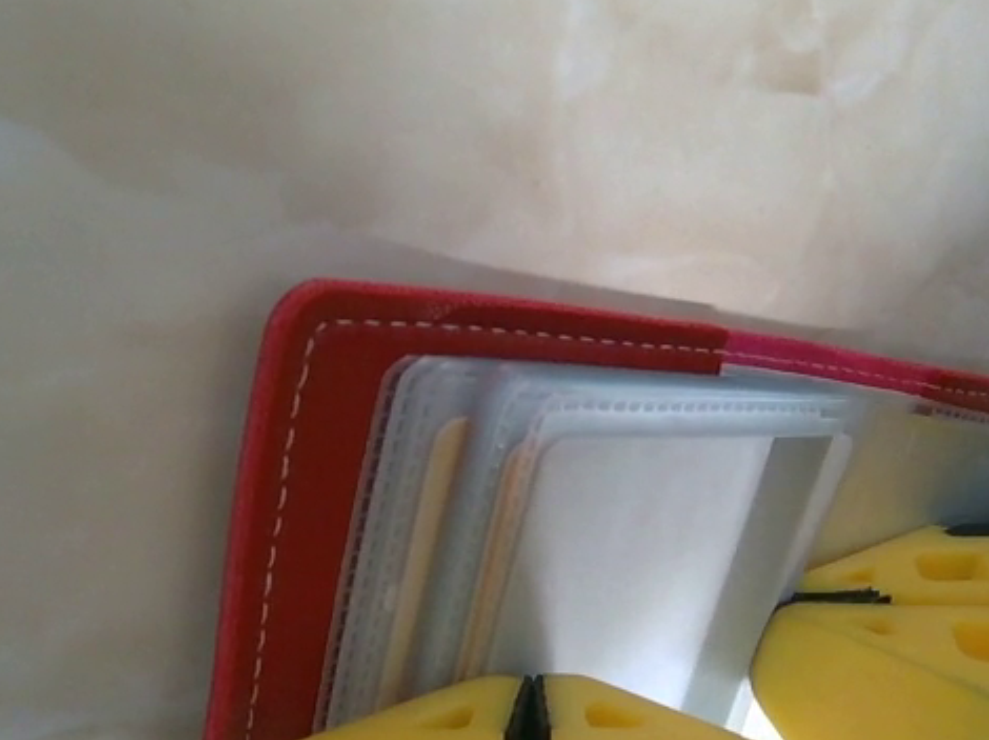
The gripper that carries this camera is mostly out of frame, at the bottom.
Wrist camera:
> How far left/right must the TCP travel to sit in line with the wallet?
0.4 cm left
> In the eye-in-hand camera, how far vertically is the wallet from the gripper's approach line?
2.8 cm up
